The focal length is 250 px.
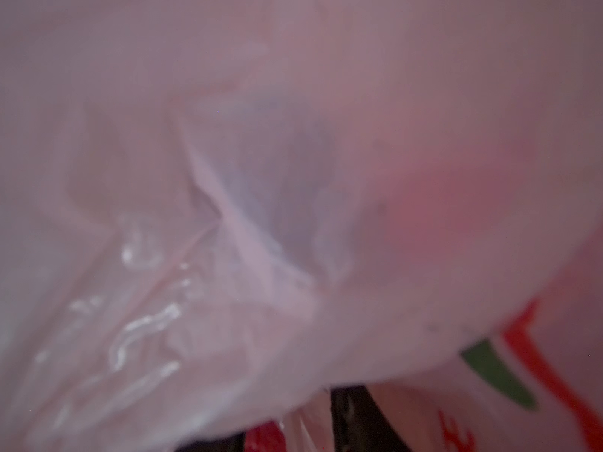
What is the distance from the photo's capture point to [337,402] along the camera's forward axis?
0.281 ft

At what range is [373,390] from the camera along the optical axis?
0.100 metres

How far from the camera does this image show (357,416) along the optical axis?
0.069m

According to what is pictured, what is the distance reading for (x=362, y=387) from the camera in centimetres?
7.8

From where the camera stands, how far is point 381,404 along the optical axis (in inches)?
3.14
